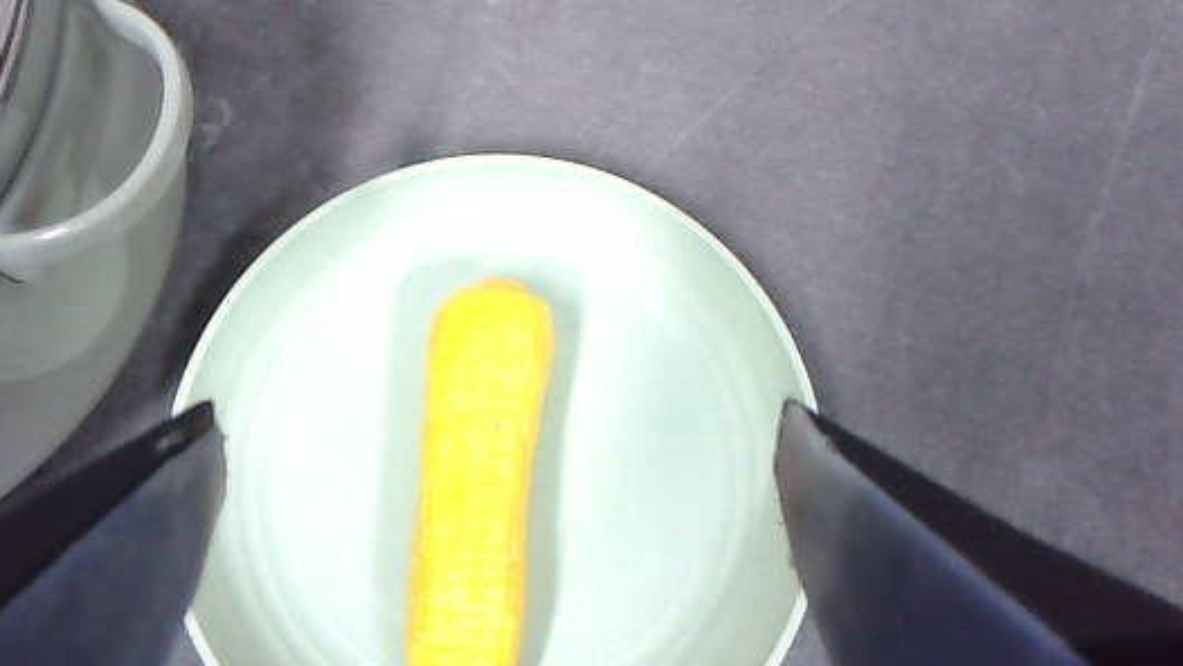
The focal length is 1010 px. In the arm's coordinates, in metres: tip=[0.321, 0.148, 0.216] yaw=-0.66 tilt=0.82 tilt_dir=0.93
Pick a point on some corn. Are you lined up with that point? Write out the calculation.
Corn: pixel (480, 491)
Where the gripper would land if lowered straight down: (498, 582)
Offset right in the picture ≈ -0.005 m
Offset up in the picture ≈ 0.025 m
Picture right, in the arm's axes = (cos(yaw), sin(yaw)) = (cos(-0.66), sin(-0.66)) = (0.790, -0.613)
Picture up, in the arm's axes = (-sin(yaw), cos(yaw)) = (0.613, 0.790)
Move = offset right × picture right + offset up × picture up = -0.005 × (0.790, -0.613) + 0.025 × (0.613, 0.790) = (0.011, 0.023) m
New position = tip + move = (0.321, 0.148) + (0.011, 0.023) = (0.332, 0.171) m
Distance to move = √(0.011² + 0.023²) = 0.025 m
Lined up (within 0.02 m)? 0.025 ≥ 0.02, so no
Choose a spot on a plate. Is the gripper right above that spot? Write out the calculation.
Plate: pixel (687, 347)
Where the gripper would land if lowered straight down: (498, 582)
Offset right in the picture ≈ 0.063 m
Offset up in the picture ≈ 0.079 m
Picture right, in the arm's axes = (cos(yaw), sin(yaw)) = (cos(-0.66), sin(-0.66)) = (0.790, -0.613)
Picture up, in the arm's axes = (-sin(yaw), cos(yaw)) = (0.613, 0.790)
Move = offset right × picture right + offset up × picture up = 0.063 × (0.790, -0.613) + 0.079 × (0.613, 0.790) = (0.098, 0.024) m
New position = tip + move = (0.321, 0.148) + (0.098, 0.024) = (0.419, 0.172) m
Distance to move = √(0.098² + 0.024²) = 0.101 m
Lined up (within 0.02 m)? 0.101 ≥ 0.02, so no
